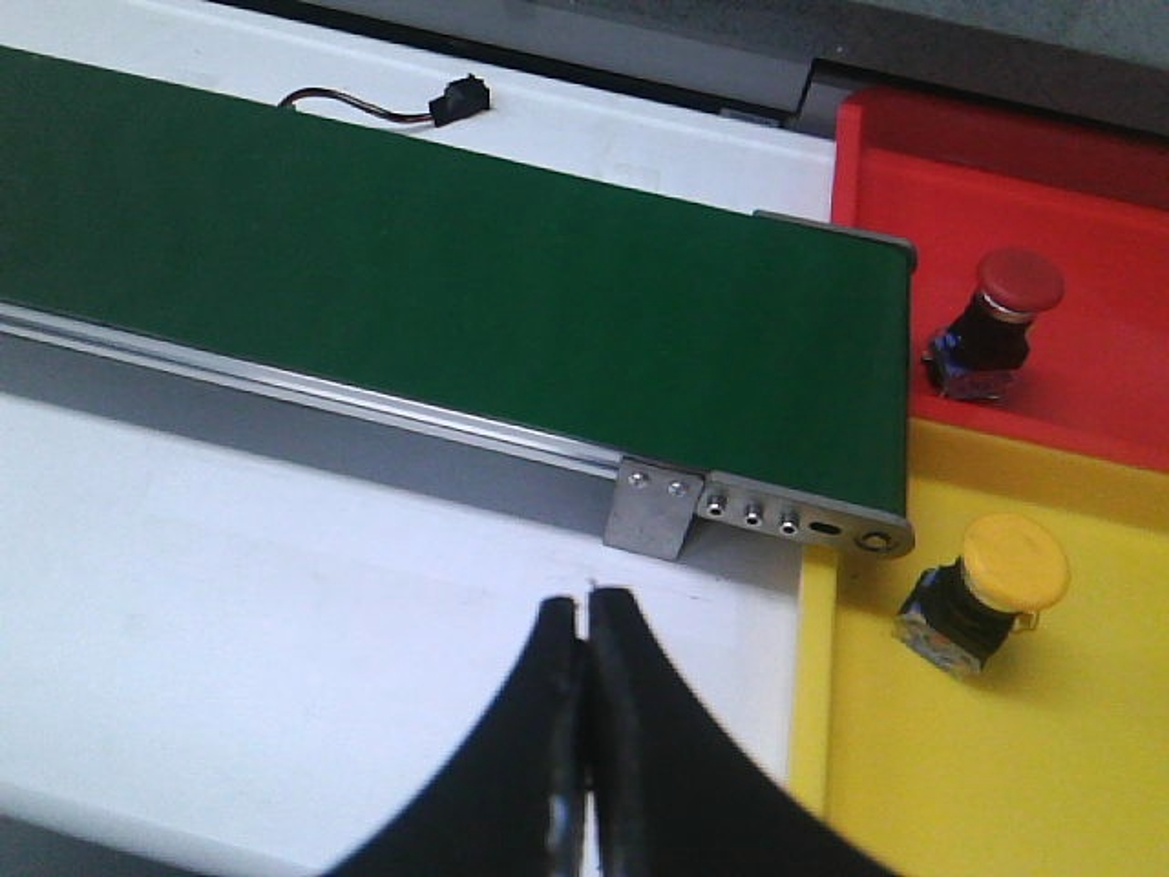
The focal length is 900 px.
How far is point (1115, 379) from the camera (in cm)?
47.6
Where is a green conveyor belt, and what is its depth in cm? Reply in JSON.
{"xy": [459, 295], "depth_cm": 38.2}
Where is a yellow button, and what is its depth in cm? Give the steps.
Pixel: (987, 585)
Edge pixels: (961, 555), (1069, 570)
Span in the image = sqrt((1069 - 961)^2 + (570 - 555)^2) = 109 px
Real span: about 3.7 cm
Distance from the camera = focal length * real span / span in the image = 900 * 3.7 / 109 = 30.6 cm
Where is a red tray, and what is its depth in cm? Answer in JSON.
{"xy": [1078, 183], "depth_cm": 55.9}
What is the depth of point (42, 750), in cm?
33.0
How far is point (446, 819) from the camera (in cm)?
6.7
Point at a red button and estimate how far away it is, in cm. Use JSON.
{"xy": [996, 320], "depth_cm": 41.0}
